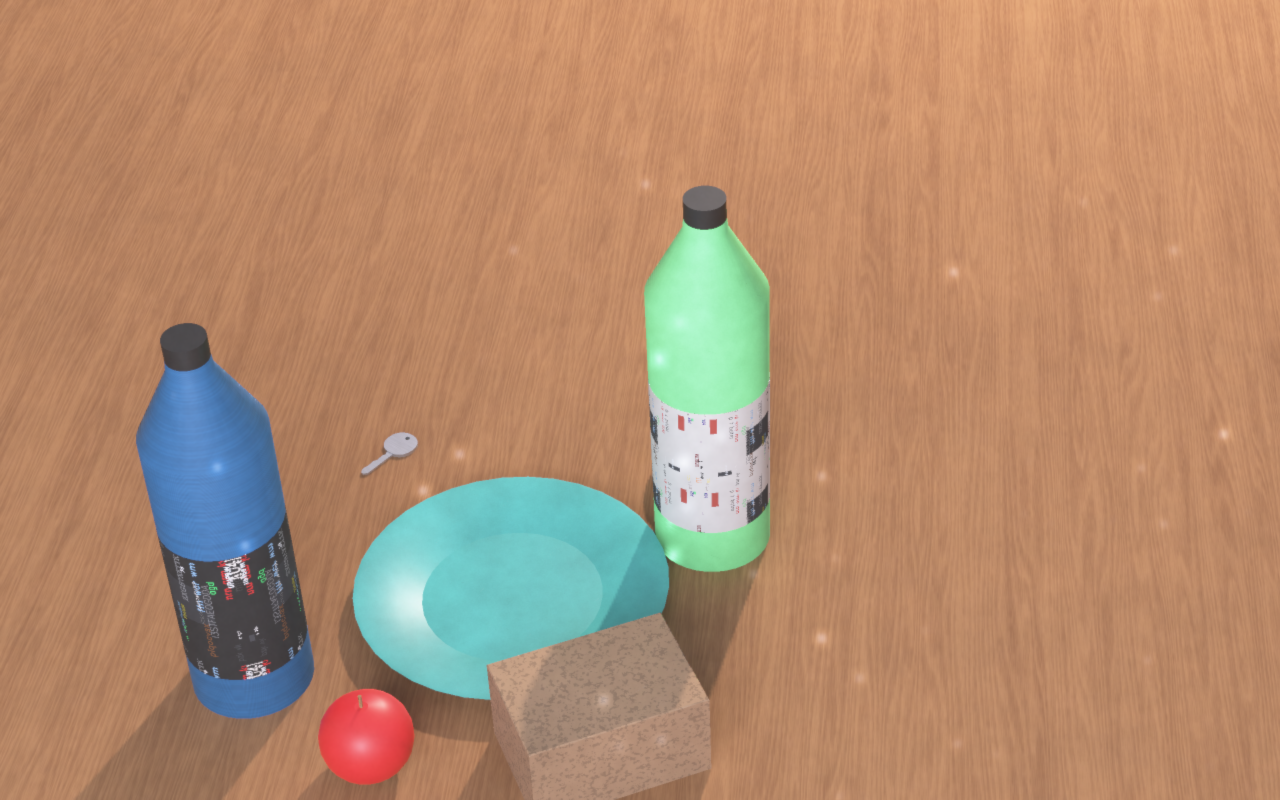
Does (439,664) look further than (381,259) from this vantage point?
No

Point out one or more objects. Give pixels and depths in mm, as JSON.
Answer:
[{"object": "key", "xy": [394, 449], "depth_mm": 1873}]

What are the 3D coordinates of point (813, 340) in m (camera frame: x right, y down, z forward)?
(0.146, -0.050, 1.964)

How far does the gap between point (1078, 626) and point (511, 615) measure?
0.41m

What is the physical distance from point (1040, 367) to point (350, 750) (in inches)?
26.96

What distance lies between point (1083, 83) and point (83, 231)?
953 millimetres

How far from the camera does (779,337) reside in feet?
6.46

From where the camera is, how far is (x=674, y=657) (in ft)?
5.23

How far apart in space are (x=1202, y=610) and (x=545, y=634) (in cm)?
48.0

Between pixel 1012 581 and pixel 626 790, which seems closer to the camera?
pixel 626 790

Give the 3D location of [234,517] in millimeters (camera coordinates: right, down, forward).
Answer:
(-267, 77, 1542)

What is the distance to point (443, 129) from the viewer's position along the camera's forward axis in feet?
7.32

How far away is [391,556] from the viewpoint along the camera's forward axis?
176.3 centimetres

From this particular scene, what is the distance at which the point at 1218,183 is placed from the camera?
2115mm

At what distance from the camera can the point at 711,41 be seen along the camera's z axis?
233.5cm

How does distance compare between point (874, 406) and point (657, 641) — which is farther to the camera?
point (874, 406)

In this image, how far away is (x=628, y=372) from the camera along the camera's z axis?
1941 mm

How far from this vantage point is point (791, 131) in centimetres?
220.6
